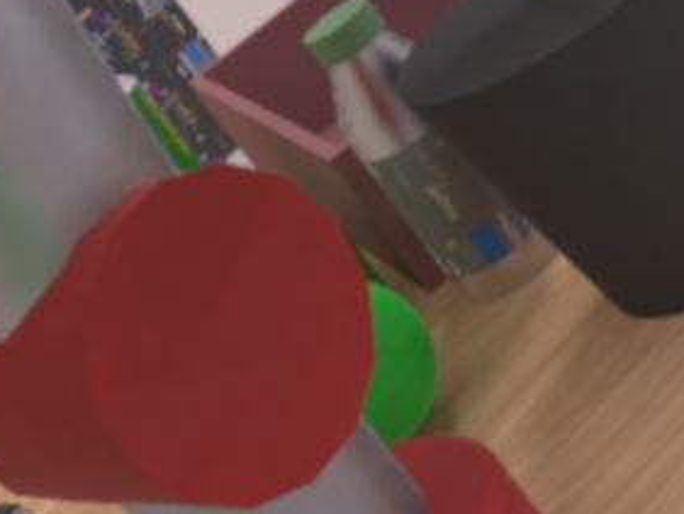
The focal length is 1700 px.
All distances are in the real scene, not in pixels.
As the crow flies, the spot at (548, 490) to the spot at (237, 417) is 14 cm.
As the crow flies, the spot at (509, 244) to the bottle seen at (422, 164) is 5 cm.
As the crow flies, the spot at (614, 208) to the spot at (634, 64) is 5 cm.
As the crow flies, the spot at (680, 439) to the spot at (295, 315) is 14 cm.
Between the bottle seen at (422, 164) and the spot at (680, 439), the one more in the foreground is the spot at (680, 439).
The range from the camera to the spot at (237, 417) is 45 cm.
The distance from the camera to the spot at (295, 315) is 46 cm.
